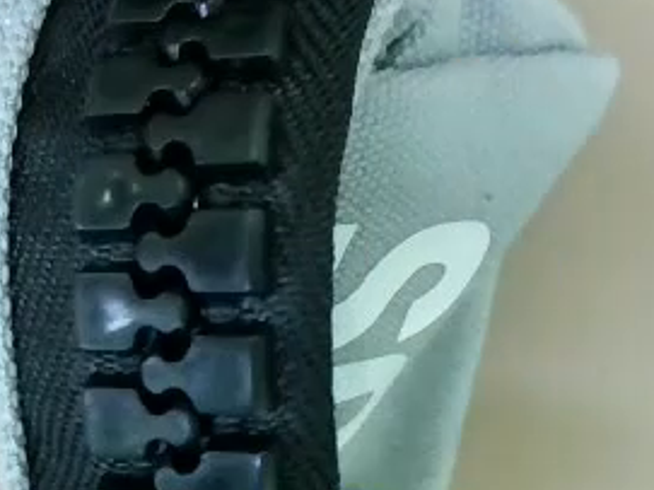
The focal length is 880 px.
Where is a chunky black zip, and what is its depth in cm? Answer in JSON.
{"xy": [191, 76], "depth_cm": 6.3}
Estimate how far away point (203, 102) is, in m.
0.062
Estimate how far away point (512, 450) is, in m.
0.155
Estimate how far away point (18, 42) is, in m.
0.066
